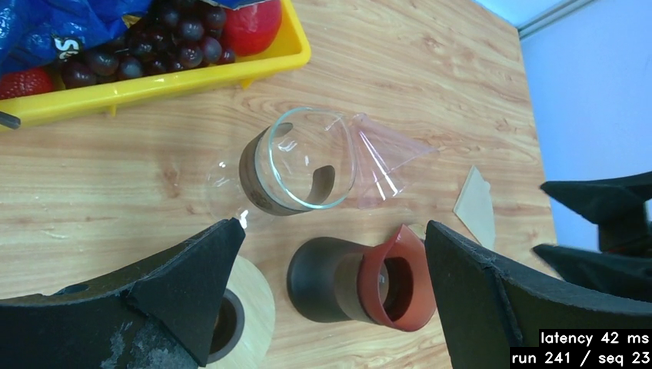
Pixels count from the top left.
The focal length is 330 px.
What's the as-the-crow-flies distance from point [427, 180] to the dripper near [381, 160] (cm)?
9.5 cm
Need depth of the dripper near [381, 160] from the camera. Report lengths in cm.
45.7 cm
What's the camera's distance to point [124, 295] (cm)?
7.0 cm
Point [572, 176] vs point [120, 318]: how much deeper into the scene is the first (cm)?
70.2 cm
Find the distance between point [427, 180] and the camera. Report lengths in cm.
50.6 cm
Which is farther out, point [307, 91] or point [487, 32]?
Point [487, 32]
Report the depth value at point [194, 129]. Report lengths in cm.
31.8 cm
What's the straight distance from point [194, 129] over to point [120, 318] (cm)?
27.8 cm
